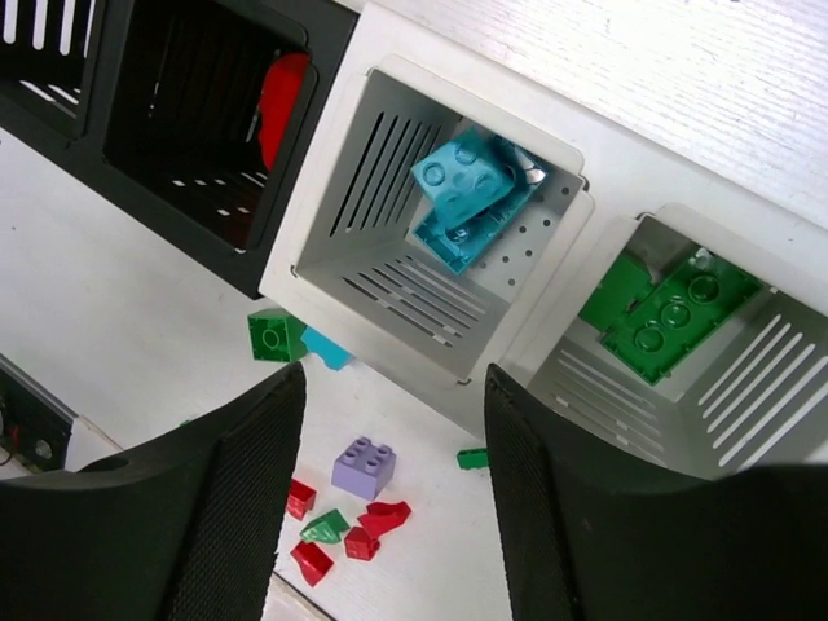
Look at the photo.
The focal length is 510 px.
Sweeping your eyes across from the left edge, would the small green brick seen at (277,330) be seen before or after the midpoint?
before

If y counts upward from the bottom of the image, does min(y of the small pale-purple plastic brick seen at (364,468), y of the small green brick seen at (277,330)) equal the y of the small pale-purple plastic brick seen at (364,468)?
yes

Suppose a hand presses on the camera-view left side of the small green brick seen at (277,330) and shoves it sideways; will the small green brick seen at (277,330) go away from the gripper or toward the gripper?
toward the gripper

